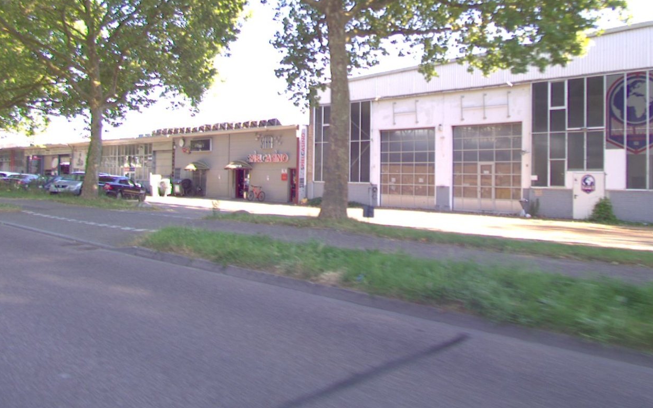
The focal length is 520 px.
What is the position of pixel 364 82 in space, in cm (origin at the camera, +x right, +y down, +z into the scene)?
(235, -721, 3140)

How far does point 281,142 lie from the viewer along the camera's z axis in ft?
122

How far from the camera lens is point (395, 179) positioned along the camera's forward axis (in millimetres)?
30562

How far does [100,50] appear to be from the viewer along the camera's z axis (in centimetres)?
2482

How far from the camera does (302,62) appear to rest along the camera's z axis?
63.6ft

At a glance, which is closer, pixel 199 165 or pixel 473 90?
pixel 473 90

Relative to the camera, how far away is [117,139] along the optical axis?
181 ft

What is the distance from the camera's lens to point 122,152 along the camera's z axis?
59014 mm

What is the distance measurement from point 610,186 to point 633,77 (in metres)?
4.57

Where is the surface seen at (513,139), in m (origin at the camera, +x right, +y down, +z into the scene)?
(9.29, -3.12, 25.38)

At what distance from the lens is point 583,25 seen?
36.0 ft

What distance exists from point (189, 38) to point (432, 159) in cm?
1464

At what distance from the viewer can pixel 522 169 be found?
980 inches

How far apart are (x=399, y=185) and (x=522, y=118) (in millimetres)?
8354

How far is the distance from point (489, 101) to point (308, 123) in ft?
43.2

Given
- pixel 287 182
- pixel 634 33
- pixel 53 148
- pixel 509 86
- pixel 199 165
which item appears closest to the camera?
pixel 634 33

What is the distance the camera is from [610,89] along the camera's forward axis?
2172 cm

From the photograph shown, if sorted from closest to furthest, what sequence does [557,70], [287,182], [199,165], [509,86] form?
[557,70] → [509,86] → [287,182] → [199,165]

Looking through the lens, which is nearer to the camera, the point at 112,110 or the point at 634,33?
the point at 634,33

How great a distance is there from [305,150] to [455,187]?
11.4 meters

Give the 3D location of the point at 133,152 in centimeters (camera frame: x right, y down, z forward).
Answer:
(-2161, -569, 5989)

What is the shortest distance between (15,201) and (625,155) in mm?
23531
